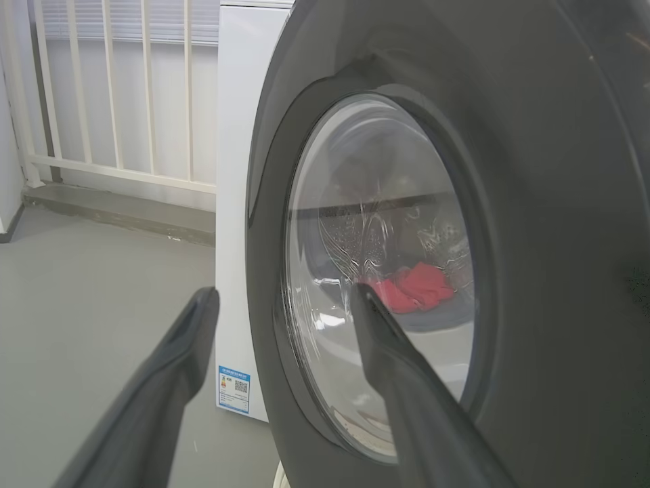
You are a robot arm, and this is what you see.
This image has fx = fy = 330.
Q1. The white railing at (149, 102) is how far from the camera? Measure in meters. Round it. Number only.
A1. 1.4

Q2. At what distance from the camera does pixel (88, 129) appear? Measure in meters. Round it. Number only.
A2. 1.5

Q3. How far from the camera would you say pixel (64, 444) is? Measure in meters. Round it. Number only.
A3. 0.5

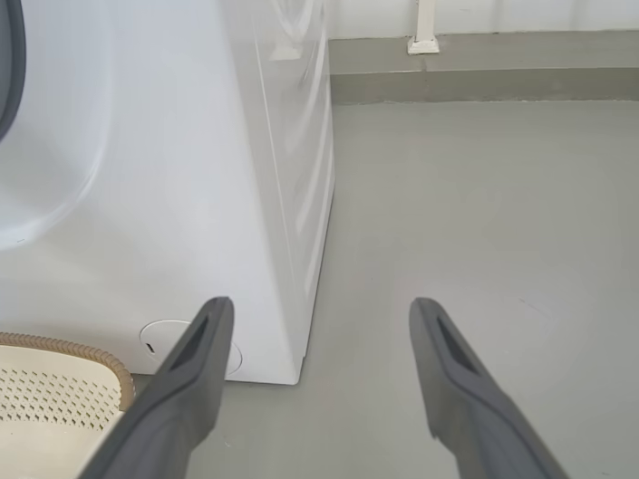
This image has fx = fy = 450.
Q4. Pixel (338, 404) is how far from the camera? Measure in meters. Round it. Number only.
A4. 0.5

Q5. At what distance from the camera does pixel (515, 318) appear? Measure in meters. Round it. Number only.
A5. 0.6

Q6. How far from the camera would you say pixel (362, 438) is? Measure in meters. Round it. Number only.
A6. 0.5

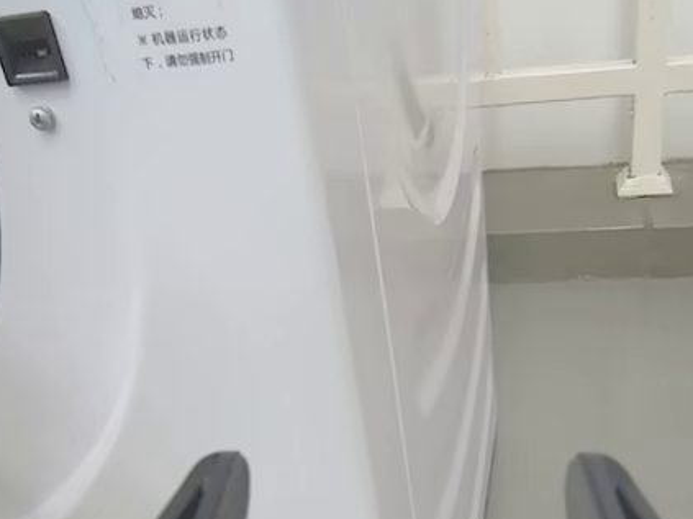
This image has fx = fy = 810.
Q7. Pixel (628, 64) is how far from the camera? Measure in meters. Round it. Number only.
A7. 1.1

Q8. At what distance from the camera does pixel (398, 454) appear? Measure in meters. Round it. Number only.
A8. 0.3

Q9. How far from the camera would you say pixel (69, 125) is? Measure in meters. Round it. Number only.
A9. 0.3

